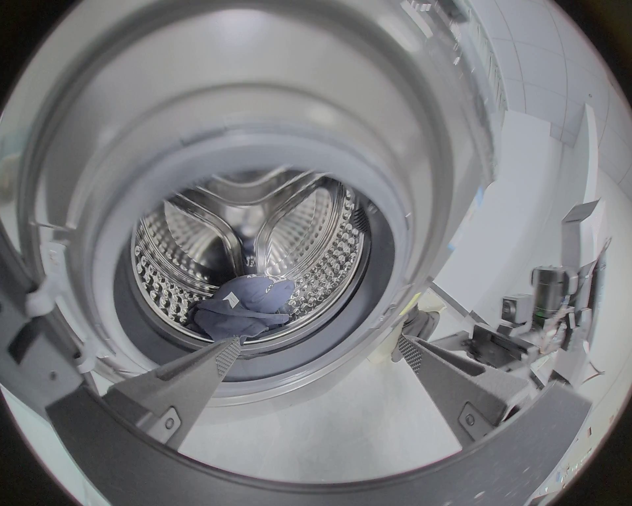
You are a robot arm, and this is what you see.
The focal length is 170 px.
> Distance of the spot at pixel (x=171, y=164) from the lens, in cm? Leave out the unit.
5.8
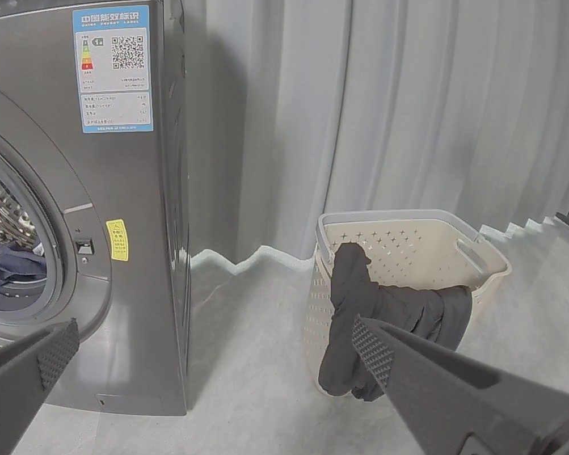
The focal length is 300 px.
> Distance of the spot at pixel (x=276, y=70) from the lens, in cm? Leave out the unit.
76.7
